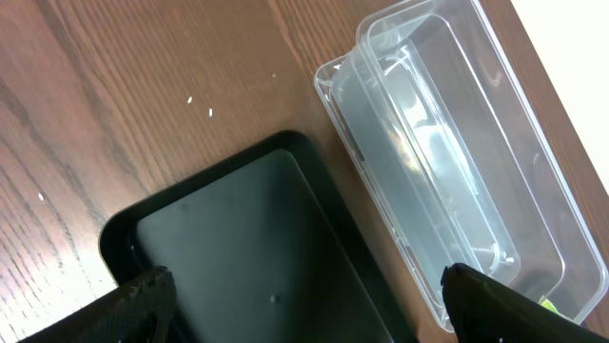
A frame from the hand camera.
distance gripper fingertips→the matte black tray at 248,229, in cm?
Answer:
About 20.5 centimeters
